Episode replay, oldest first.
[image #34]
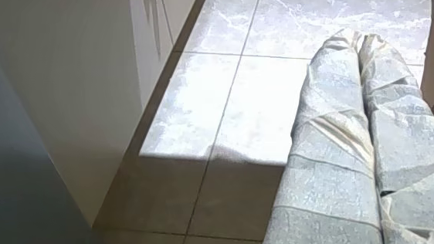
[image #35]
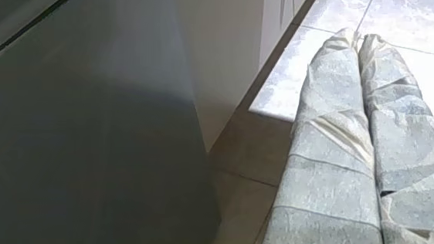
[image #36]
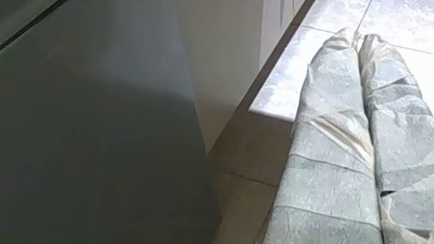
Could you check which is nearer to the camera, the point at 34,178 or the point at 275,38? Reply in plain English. Between the point at 34,178 and the point at 275,38, the one more in the foreground is the point at 34,178.
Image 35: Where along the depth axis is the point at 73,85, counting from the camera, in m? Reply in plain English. Looking through the camera, the point at 73,85 is about 0.57 m away.
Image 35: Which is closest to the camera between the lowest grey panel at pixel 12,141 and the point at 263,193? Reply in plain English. Between the lowest grey panel at pixel 12,141 and the point at 263,193, the one closer to the camera is the lowest grey panel at pixel 12,141.
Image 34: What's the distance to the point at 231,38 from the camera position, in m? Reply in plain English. The point at 231,38 lies at roughly 1.65 m from the camera.
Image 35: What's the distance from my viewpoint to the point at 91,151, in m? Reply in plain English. The depth at the point at 91,151 is 0.64 m.
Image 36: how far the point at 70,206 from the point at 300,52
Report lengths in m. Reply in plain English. As the crow flies, the point at 70,206 to the point at 300,52 is 1.04 m.
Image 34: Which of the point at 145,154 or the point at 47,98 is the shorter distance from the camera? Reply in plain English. When the point at 145,154 and the point at 47,98 are compared by distance to the camera, the closer is the point at 47,98.
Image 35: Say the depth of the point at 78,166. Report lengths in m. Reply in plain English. The estimated depth of the point at 78,166 from the camera is 0.62 m.
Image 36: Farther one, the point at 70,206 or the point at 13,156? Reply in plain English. Of the point at 70,206 and the point at 13,156, the one farther from the camera is the point at 70,206.
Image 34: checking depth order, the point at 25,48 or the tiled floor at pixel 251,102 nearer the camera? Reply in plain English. The point at 25,48 and the tiled floor at pixel 251,102 differ in depth, and the closer of them is the point at 25,48.
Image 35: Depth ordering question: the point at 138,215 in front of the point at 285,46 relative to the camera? yes
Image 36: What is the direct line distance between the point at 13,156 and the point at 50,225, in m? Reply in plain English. Between the point at 13,156 and the point at 50,225, the distance is 0.12 m.
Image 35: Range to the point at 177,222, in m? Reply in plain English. The point at 177,222 sits 0.92 m from the camera.
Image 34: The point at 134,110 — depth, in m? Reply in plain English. Seen from the camera, the point at 134,110 lies at a depth of 1.30 m.
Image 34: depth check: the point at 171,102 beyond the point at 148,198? yes
